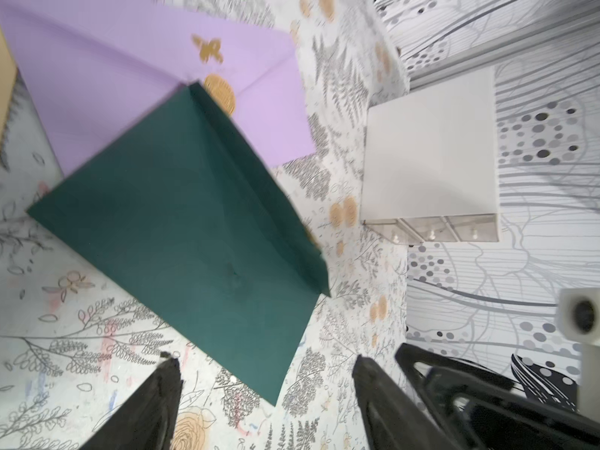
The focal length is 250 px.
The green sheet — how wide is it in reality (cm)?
11.8
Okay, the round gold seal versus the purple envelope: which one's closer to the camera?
purple envelope
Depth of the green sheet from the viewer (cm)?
15.8
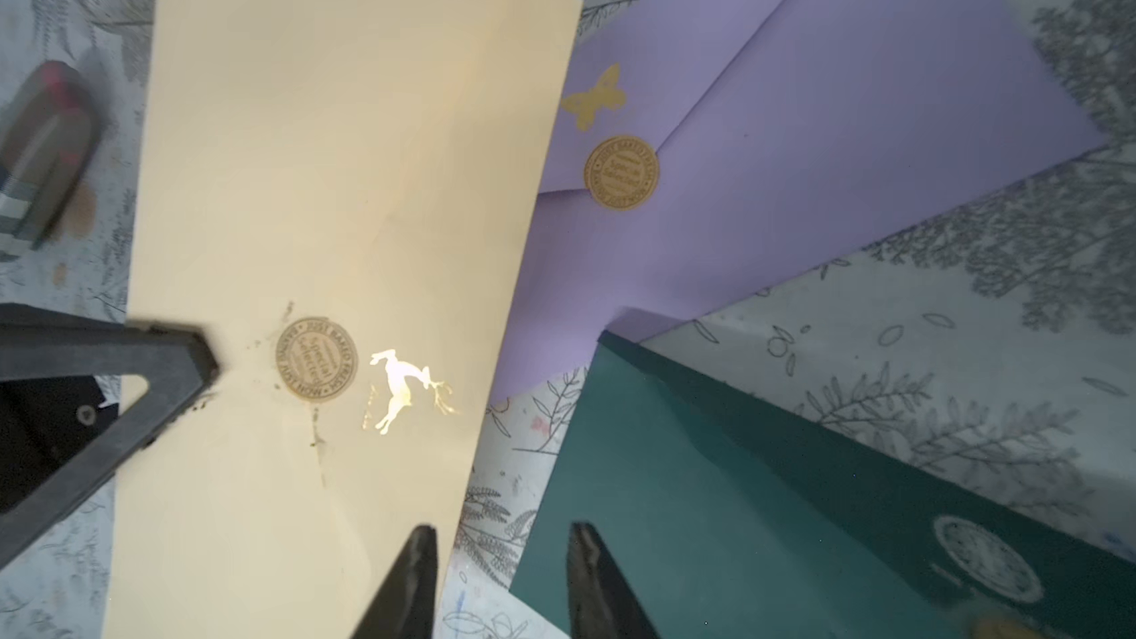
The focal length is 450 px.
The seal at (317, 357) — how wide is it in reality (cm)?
2.5
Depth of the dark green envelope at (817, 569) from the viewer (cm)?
14.2
